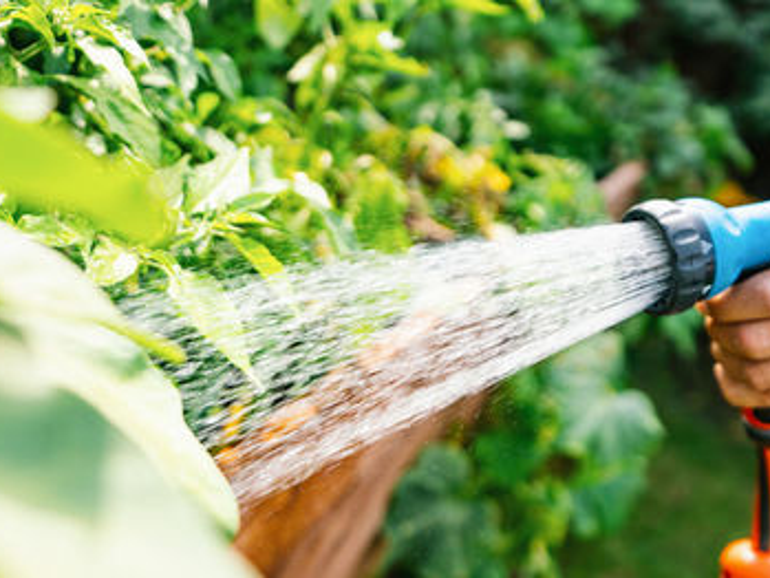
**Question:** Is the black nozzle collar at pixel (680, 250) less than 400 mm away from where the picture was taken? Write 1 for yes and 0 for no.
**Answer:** 0

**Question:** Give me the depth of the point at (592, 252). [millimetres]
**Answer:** Along the camera's viewing axis, the point at (592, 252) is 580 mm out.

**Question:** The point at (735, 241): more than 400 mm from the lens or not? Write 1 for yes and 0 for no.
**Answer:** 1

